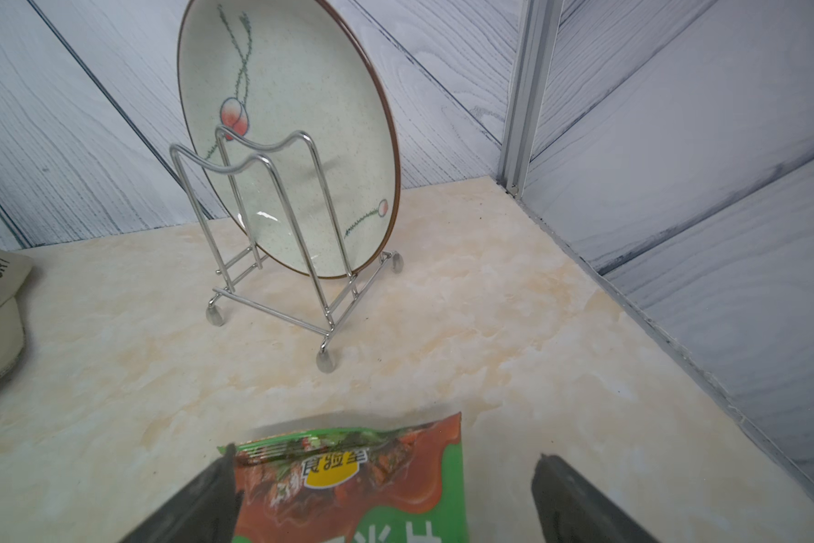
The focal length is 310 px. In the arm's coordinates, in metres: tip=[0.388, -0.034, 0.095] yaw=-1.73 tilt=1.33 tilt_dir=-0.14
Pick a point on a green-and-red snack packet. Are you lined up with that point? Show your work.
Green-and-red snack packet: at (351, 483)
Going straight down, the gripper lands at: (396, 502)
Offset right in the image ≈ -0.019 m
Offset up in the image ≈ 0.008 m
Image right, in the arm's axes = (cos(yaw), sin(yaw)) = (cos(-1.73), sin(-1.73)) = (-0.159, -0.987)
Image up, in the arm's axes = (-sin(yaw), cos(yaw)) = (0.987, -0.159)
Move = offset right × image right + offset up × image up = -0.019 × (-0.159, -0.987) + 0.008 × (0.987, -0.159) = (0.011, 0.017) m
Goal = tip + move = (0.388, -0.034) + (0.011, 0.017) = (0.399, -0.017) m
Distance to move = √(0.011² + 0.017²) = 0.02025 m
Lined up (within 0.02 m)? 0.02025 ≥ 0.02, so no
